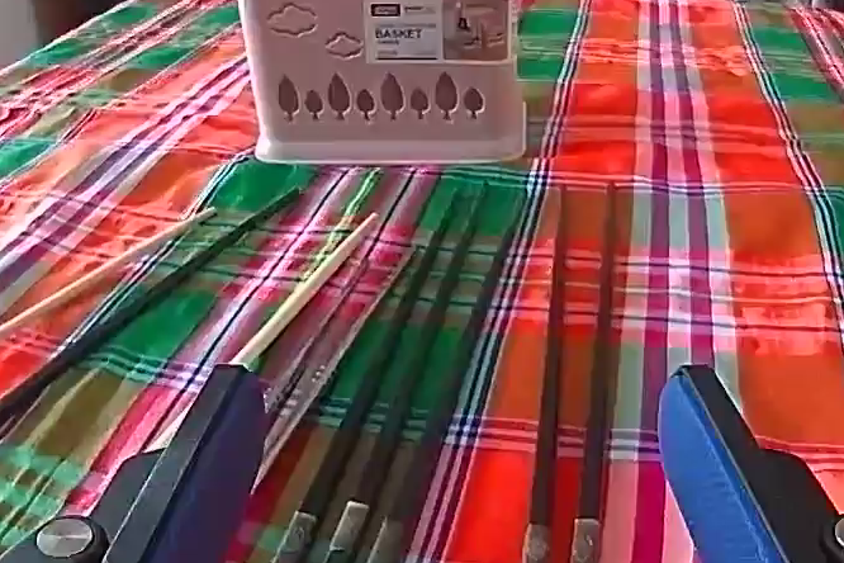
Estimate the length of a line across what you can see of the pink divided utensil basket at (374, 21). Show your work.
Actual size ≈ 13.7 cm
Edge pixels: (243, 25), (514, 17)
Size in the image = √((514 − 243)² + (25 − 17)²) = 271 px
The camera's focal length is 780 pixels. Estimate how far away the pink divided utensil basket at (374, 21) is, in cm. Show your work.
Depth = focal length × actual size / size in the image = 780 × 13.7 / 271 = 39.4 cm
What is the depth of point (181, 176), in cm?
39.8
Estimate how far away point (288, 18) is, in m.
0.378
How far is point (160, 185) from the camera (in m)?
0.389
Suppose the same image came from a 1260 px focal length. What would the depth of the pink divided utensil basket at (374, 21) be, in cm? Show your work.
Depth = focal length × actual size / size in the image = 1260 × 13.7 / 271 = 63.7 cm
